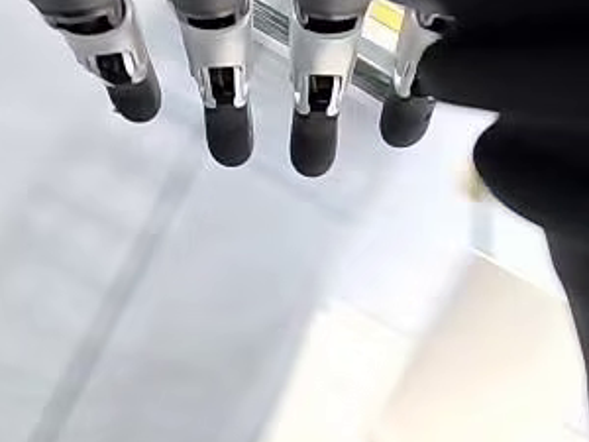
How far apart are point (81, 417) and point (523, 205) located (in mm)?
682

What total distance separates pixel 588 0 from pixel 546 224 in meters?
0.024

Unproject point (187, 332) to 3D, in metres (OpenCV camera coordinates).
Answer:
(-0.114, 0.120, 0.648)

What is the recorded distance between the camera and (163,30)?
64.6 centimetres

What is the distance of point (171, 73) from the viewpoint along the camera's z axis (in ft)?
2.120

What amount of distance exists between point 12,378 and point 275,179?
362 millimetres

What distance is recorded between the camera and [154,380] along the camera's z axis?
25.68 inches

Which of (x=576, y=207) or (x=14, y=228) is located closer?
(x=576, y=207)

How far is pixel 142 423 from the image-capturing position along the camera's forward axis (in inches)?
25.75

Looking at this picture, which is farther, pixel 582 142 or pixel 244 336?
pixel 244 336

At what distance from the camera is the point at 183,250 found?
648mm

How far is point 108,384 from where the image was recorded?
65.7 centimetres

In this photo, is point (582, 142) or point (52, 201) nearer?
point (582, 142)

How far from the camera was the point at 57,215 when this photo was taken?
2.164 ft

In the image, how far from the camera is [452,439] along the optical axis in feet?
1.038

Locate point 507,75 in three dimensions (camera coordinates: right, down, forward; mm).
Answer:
(20, -14, 58)

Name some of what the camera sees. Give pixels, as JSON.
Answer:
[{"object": "cup", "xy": [485, 380]}]
